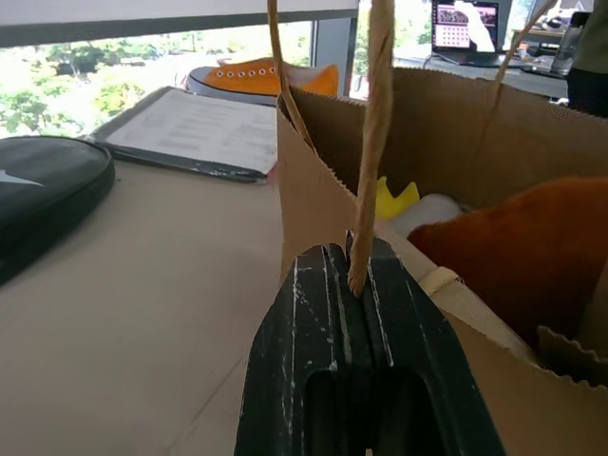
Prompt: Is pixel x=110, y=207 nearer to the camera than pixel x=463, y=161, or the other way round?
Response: Pixel x=463, y=161.

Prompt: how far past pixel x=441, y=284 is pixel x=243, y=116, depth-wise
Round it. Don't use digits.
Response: Forty-one centimetres.

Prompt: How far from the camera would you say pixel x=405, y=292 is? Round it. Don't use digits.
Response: Seven centimetres.

